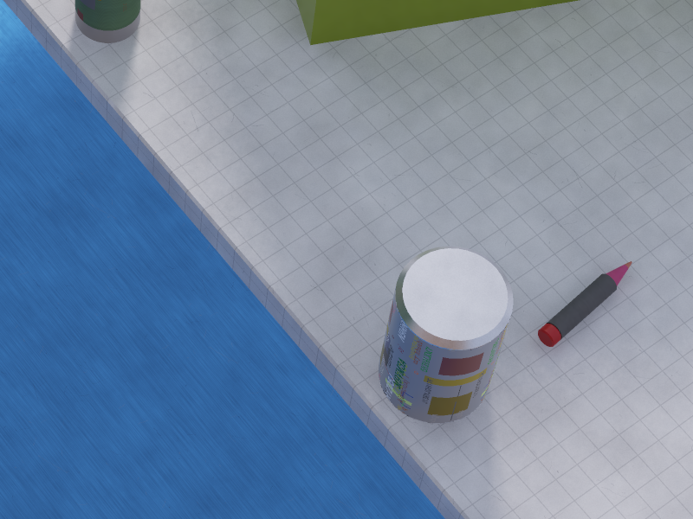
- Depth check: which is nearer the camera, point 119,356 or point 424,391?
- Point 424,391.
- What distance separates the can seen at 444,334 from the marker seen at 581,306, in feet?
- Around 0.5ft.
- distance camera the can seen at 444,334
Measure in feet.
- Around 4.8ft.
